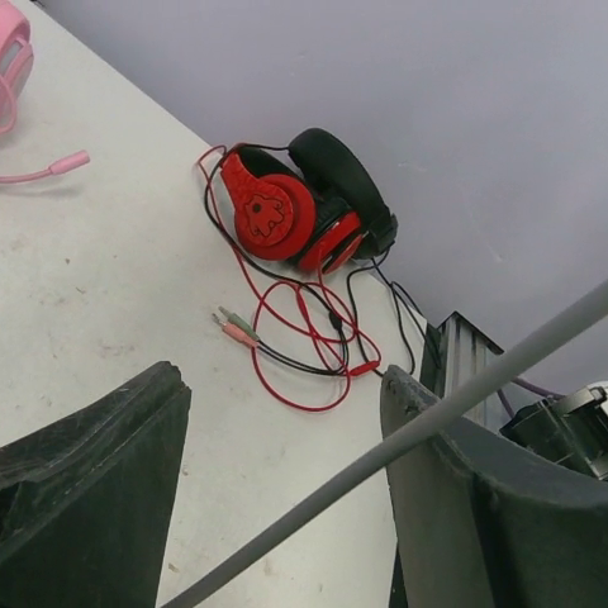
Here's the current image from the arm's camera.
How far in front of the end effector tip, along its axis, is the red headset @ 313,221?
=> roughly 13.0 in
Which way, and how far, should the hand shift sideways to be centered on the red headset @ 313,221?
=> right 0.7 in
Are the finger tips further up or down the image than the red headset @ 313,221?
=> down
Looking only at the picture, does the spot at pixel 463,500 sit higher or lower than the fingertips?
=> lower
